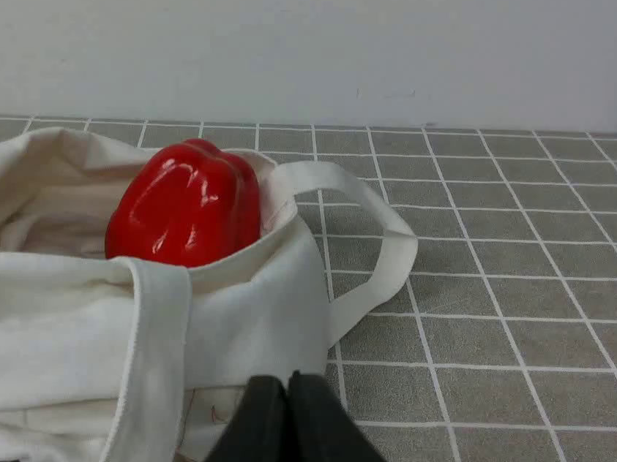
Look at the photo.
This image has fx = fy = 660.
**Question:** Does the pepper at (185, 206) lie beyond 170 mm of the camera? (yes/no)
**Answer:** Yes

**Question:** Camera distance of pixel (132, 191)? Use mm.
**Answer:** Roughly 338 mm.

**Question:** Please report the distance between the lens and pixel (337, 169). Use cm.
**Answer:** I'd estimate 36.5 cm.

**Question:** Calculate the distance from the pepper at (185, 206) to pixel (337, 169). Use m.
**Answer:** About 0.090 m.

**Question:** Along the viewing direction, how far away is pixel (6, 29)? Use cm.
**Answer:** 50.8 cm or so.

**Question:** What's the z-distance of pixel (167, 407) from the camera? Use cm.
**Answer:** Close to 24.3 cm.

